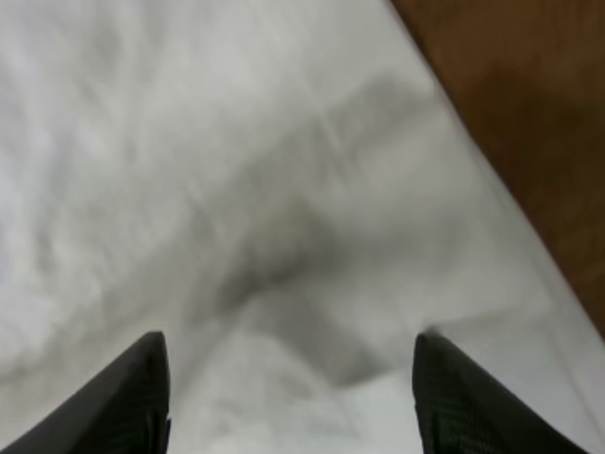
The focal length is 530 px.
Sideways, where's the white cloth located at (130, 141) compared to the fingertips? left 4.4 centimetres
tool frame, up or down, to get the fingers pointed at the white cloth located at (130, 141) up
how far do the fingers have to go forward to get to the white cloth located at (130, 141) 5.3 centimetres
